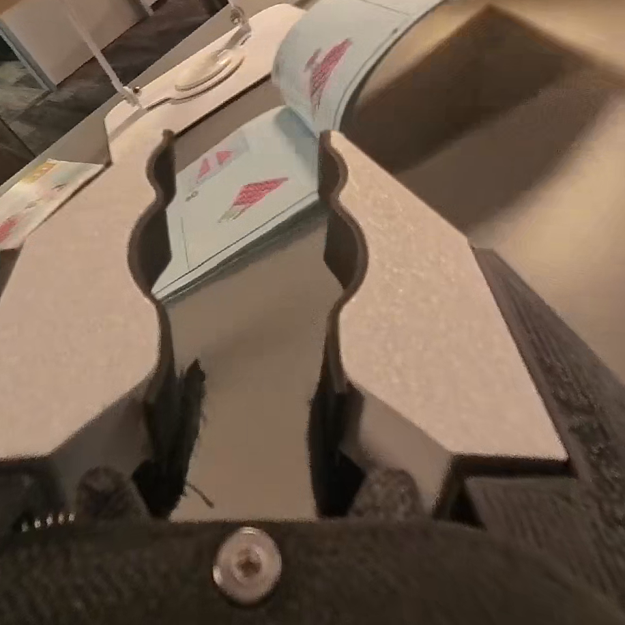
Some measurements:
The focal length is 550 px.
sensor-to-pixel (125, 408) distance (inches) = 2.8
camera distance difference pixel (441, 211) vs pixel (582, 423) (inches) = 7.0
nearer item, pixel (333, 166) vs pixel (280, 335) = pixel (333, 166)
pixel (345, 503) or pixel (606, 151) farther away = pixel (606, 151)
